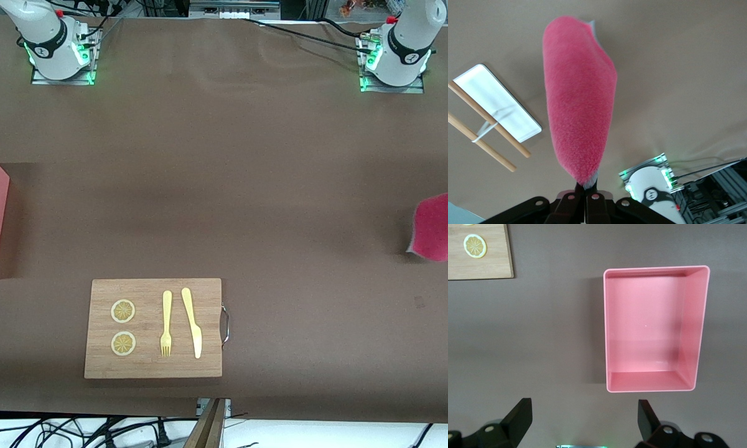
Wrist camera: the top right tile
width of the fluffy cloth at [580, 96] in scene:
6 cm
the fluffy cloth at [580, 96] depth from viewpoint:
16 cm
